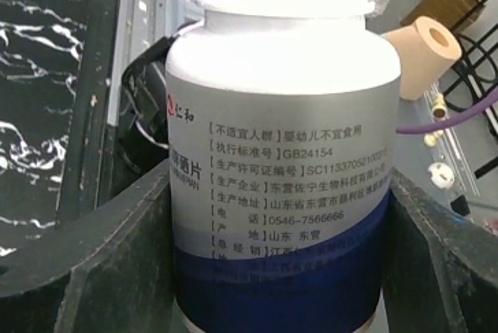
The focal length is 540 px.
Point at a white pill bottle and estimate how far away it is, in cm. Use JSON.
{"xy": [285, 88], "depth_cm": 9.4}
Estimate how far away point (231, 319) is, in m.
0.110
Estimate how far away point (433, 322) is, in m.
0.089
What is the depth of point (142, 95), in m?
0.473
